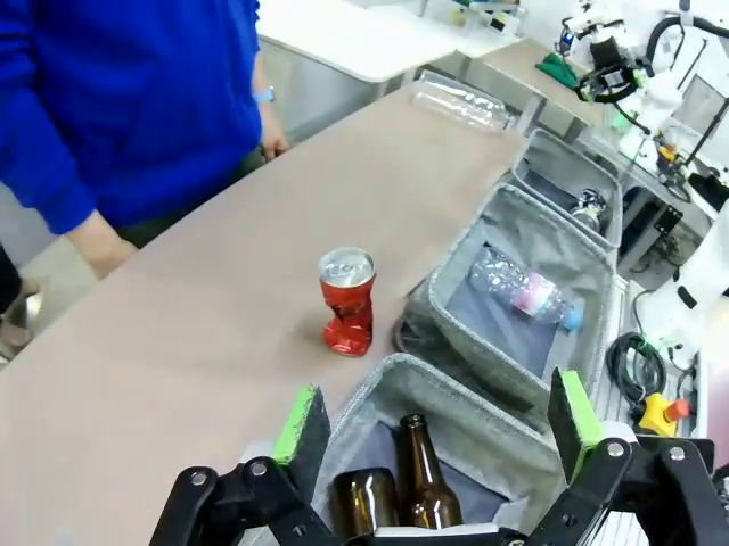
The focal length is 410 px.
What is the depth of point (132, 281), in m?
0.435
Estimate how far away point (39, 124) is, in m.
0.326
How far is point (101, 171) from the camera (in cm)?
45.3
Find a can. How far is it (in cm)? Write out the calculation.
Pixel: (345, 267)
Edge pixels: (326, 302), (370, 302)
Apparent size = 370 − 326 = 44 px
True size ≈ 4.2 cm
Depth = focal length × true size ÷ apparent size = 410 × 4.2 ÷ 44 = 39.1 cm
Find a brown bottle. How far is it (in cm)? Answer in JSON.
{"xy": [431, 506], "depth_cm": 31.4}
